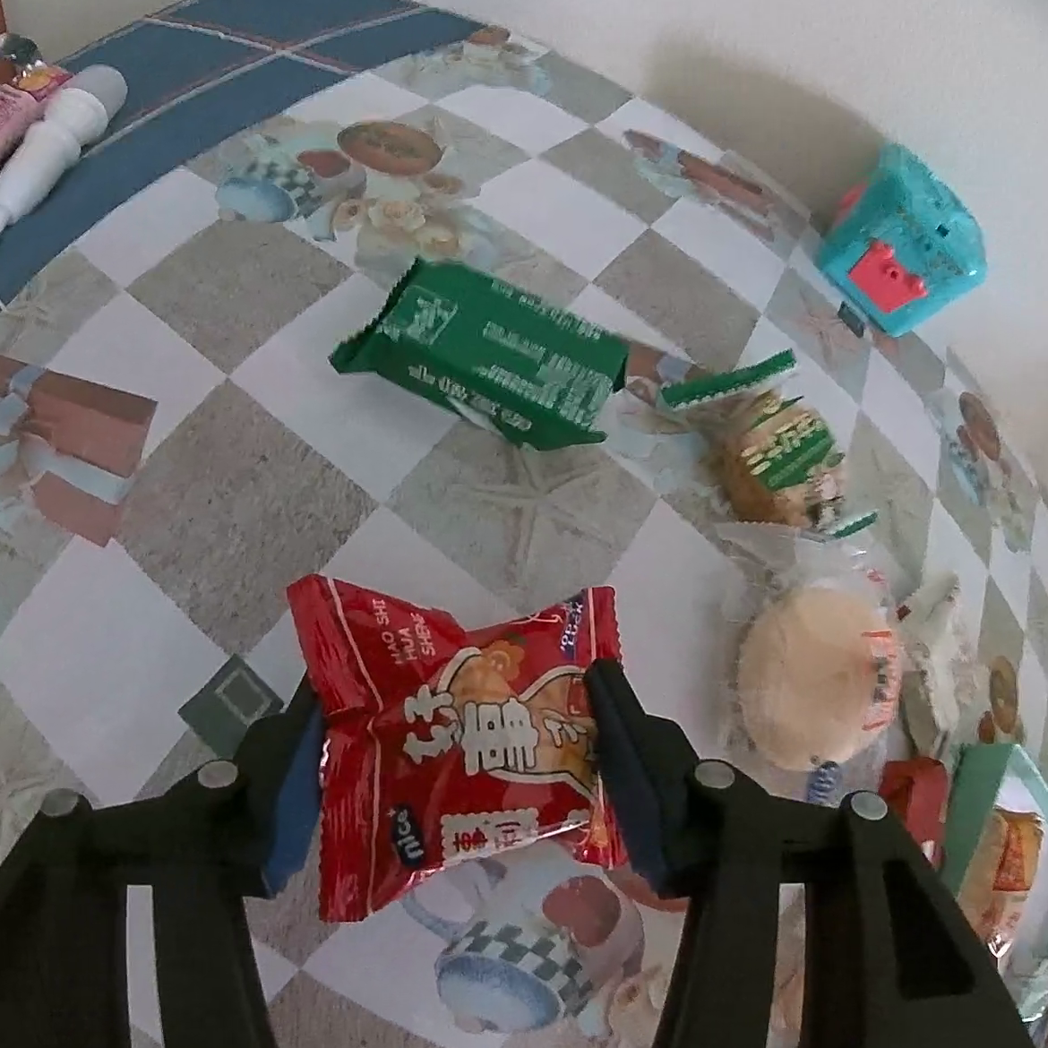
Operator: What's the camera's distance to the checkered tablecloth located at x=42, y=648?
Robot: 12.8cm.
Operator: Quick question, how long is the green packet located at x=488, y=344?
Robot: 7.0cm.
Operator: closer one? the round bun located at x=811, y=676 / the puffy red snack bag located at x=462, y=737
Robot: The puffy red snack bag.
